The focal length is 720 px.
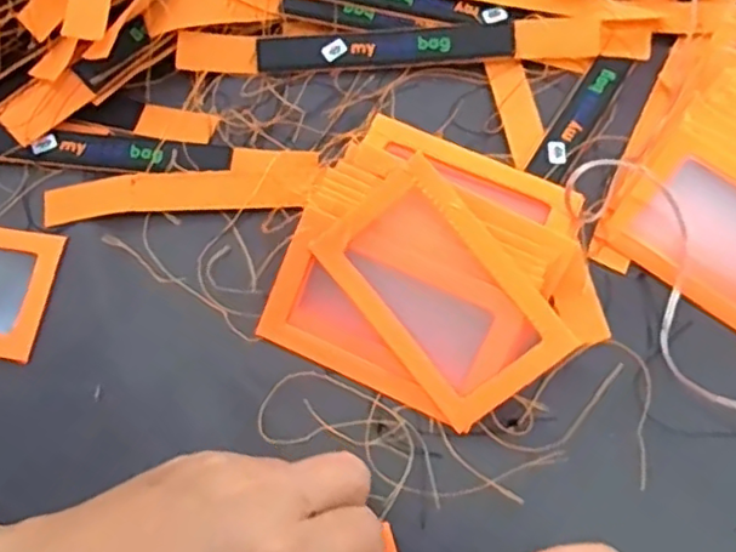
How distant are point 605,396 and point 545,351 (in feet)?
0.15

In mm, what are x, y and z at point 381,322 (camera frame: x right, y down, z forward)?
(5, 20, 318)

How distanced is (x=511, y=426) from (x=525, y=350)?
0.04 meters

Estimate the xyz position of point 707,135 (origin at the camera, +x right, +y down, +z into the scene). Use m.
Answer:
(0.157, -0.065, 0.350)

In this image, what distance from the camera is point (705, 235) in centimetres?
34.8

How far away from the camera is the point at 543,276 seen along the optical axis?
314 mm

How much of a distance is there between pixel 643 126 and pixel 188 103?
237 millimetres

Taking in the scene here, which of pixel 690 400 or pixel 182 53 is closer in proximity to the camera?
pixel 690 400

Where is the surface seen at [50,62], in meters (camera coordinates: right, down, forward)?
(-0.163, -0.110, 0.358)

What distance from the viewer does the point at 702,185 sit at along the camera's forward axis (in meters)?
0.35

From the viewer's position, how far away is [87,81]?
0.36 meters

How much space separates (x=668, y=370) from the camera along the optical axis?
33.6 cm

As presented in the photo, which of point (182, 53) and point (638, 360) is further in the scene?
point (182, 53)

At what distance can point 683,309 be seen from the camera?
34.8cm

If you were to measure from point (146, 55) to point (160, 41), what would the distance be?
0.035 feet

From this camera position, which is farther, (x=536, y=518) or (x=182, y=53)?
(x=182, y=53)

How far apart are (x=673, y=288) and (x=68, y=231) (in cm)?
29.1

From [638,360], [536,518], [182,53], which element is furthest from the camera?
[182,53]

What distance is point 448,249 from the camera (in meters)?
0.31

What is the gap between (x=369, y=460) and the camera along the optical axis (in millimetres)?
310

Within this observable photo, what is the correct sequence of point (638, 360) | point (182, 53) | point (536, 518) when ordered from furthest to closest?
point (182, 53) → point (638, 360) → point (536, 518)

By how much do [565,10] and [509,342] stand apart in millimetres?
197

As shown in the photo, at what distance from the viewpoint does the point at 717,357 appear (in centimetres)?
34.3
